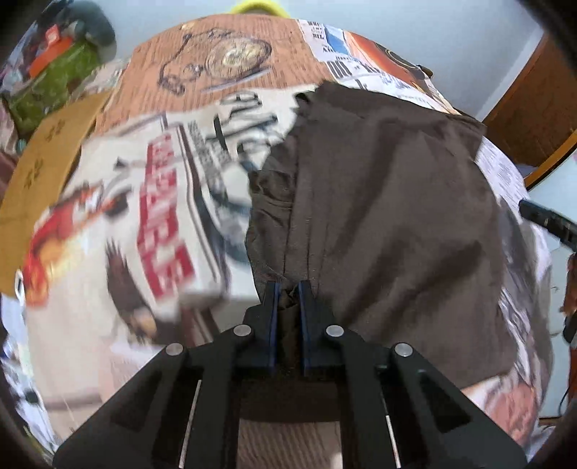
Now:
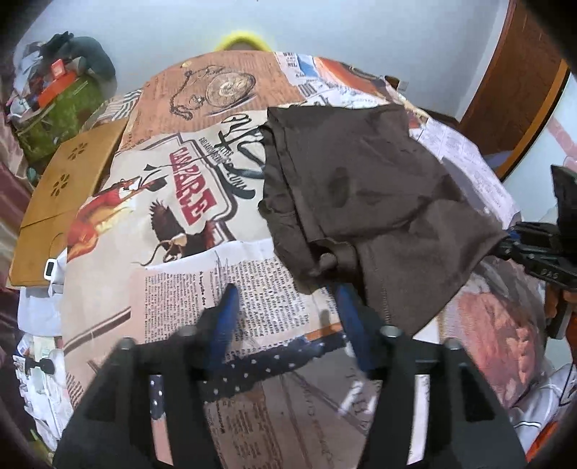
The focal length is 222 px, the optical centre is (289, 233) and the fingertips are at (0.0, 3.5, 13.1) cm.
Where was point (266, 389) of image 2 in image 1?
out of view
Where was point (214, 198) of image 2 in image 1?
[192, 264]
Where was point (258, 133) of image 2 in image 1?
[271, 129]
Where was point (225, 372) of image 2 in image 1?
out of view
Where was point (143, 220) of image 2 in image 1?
[99, 275]
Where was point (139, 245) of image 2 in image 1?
[96, 315]
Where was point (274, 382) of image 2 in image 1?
out of view
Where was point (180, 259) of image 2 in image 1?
[149, 347]
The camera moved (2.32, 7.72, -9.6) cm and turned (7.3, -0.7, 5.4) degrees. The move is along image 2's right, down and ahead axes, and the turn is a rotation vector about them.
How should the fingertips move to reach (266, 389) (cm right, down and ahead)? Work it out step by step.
Same point in image 1: out of view, so can't triangulate
Estimated depth: about 11.9 cm
Right of the camera: about -1.5 cm
Down from the camera: about 10.2 cm
From the fingertips = (right, down, depth) - fingertips = (-1.5, 10.2, 11.9) - (0.0, 3.5, 13.1) = (-1.5, 6.7, -1.2) cm
If I closed now, would that point be between the fingertips? no
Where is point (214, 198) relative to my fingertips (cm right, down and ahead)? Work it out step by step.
Same point in image 1: (192, 264)
Lens distortion: small
Corrected for the turn = (192, 264) rotated by (-7.3, 0.7, -5.4) degrees = (197, 302)
Shift in y = 302 - 198 = 104 px
Pixels from centre = 302 - 233 = 69 px
Depth = (focal length * move down - pixels from centre * move ahead) / shift = (222 * 7.72 - 69 * (-9.6)) / 104 = (1713.84 - (-662.4)) / 104 = 2376.24 / 104 = 22.8 cm
Right of the camera: about -8.1 cm
Down from the camera: about -3.8 cm
From the fingertips = (right, down, depth) - fingertips = (-8.1, -3.8, 22.8) - (0.0, 3.5, 13.1) = (-8.1, -7.3, 9.7) cm
If I closed now, would that point be between the fingertips? no
